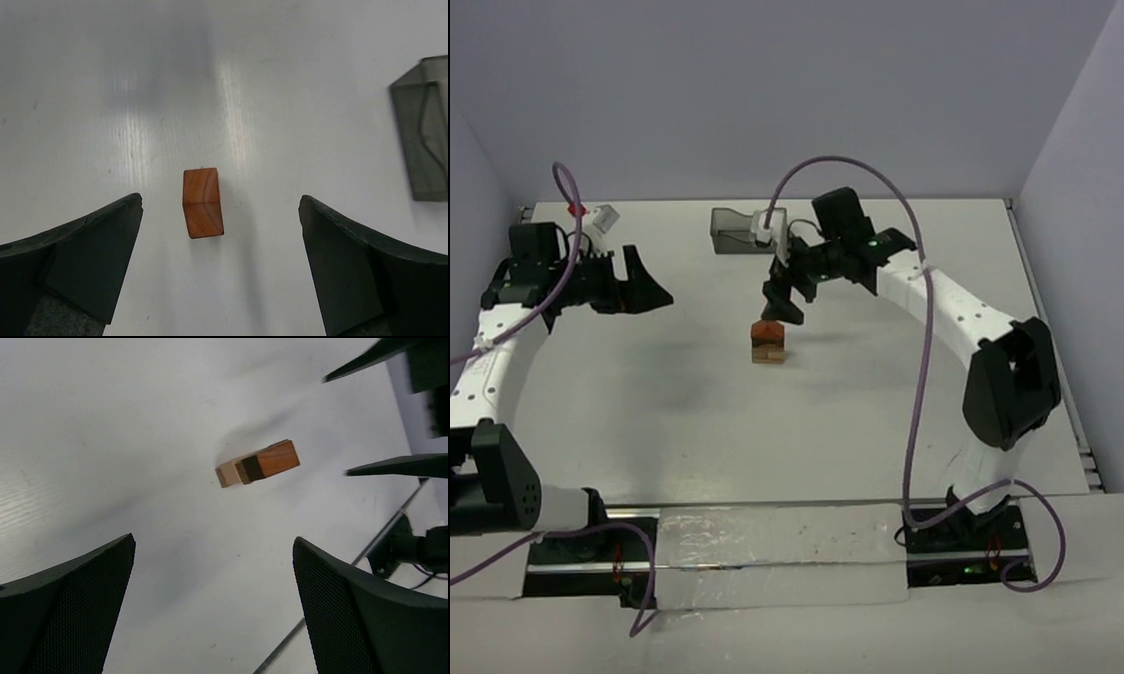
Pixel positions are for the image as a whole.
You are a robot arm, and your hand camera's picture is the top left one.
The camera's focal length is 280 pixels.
Check the distance from my fingertips to the sharply focused wood block tower at [203, 203]. Answer: 83 millimetres.
